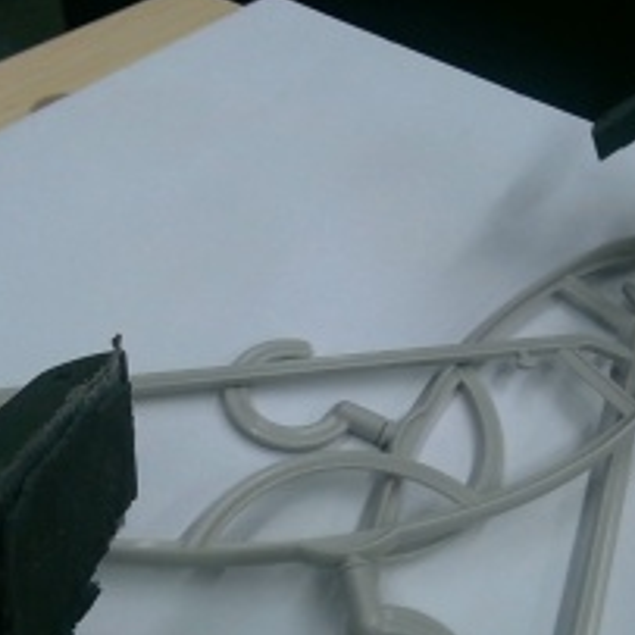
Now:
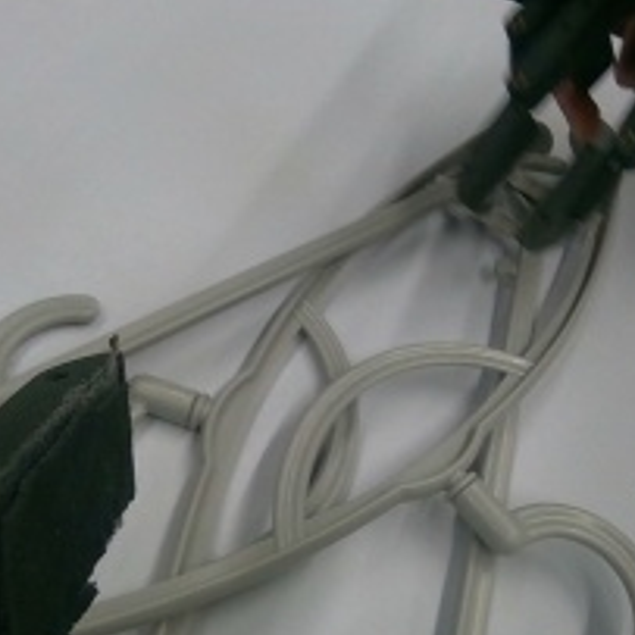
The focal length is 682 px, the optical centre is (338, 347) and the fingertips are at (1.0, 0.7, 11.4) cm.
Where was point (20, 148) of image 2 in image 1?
[252, 225]
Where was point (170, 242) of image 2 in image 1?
[363, 306]
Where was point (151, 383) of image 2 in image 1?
[353, 409]
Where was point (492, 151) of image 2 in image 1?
[613, 259]
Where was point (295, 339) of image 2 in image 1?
[456, 388]
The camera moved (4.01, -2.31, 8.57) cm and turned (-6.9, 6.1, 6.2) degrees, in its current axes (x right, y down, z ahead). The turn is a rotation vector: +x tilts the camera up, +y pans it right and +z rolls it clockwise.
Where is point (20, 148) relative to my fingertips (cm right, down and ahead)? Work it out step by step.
Match in image 1: (252, 225)
Lens distortion: small
Without the rotation = (252, 225) rotated by (6.9, -6.1, -6.2) degrees = (155, 149)
Shift in x = 155 - 20 = 135 px
Pixels from centre = 155 - 338 = -183 px
Depth = (focal length * move right - pixels from centre * move ahead) / shift = (682 * 4.01 - (-183) * 8.57) / 135 = (2734.82 - (-1568.31)) / 135 = 4303.13 / 135 = 31.9 cm
Right of the camera ≈ -15.0 cm
Down from the camera ≈ -9.4 cm
From the fingertips = (right, down, depth) - fingertips = (-15.0, -9.4, 31.9) - (1.0, 0.7, 11.4) = (-16.0, -10.1, 20.5) cm
Between the fingers? no
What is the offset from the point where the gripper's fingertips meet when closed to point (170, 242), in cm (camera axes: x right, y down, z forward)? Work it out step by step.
Match in image 1: (363, 306)
Lens distortion: small
Without the rotation = (363, 306) rotated by (6.9, -6.1, -6.2) degrees = (281, 224)
Shift in x = 281 - 170 = 111 px
Pixels from centre = 281 - 338 = -57 px
Depth = (focal length * move right - pixels from centre * move ahead) / shift = (682 * 4.01 - (-57) * 8.57) / 111 = (2734.82 - (-488.49)) / 111 = 3223.31 / 111 = 29.0 cm
Right of the camera = (x - centre x) * depth / focal length = (170 - 338) * 29.0 / 682 = -7.1 cm
Down from the camera = (y - centre y) * depth / focal length = (242 - 347) * 29.0 / 682 = -4.5 cm
From the fingertips = (right, down, depth) - fingertips = (-7.1, -4.5, 29.0) - (1.0, 0.7, 11.4) = (-8.1, -5.2, 17.6) cm
Between the fingers? no
